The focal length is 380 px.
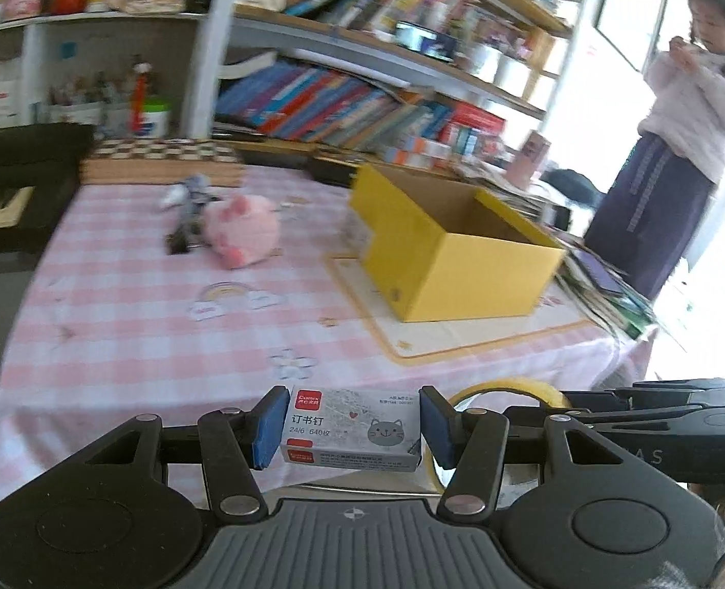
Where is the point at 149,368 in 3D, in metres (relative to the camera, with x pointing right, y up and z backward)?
(-0.172, -0.059, -0.273)

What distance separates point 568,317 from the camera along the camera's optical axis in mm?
586

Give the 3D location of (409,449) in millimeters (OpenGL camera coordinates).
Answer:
(16, -51, -119)

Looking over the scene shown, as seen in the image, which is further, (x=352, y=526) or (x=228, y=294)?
(x=228, y=294)

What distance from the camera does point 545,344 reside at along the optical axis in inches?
19.28

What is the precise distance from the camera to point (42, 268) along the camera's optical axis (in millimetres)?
315

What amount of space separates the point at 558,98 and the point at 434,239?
93.3 centimetres

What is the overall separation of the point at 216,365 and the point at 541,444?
10.81 inches

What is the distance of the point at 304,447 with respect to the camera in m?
0.12

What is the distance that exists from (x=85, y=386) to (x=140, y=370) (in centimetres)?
5.0

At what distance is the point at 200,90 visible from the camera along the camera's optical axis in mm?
609

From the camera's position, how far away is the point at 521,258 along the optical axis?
446 mm

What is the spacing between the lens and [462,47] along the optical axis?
779 mm

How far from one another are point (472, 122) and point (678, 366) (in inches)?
67.23

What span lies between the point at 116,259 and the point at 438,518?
1.426ft

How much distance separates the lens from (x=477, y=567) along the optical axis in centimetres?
4.4

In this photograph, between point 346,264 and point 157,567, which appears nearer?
point 157,567

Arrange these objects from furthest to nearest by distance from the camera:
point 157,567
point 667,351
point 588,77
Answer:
point 667,351 > point 588,77 > point 157,567

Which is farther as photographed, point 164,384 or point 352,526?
point 164,384

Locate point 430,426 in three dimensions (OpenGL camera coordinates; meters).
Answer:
(0.022, -0.042, -0.116)

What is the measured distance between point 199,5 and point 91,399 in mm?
732

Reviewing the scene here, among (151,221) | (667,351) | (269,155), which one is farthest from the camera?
(667,351)

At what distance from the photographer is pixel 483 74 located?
83.2cm
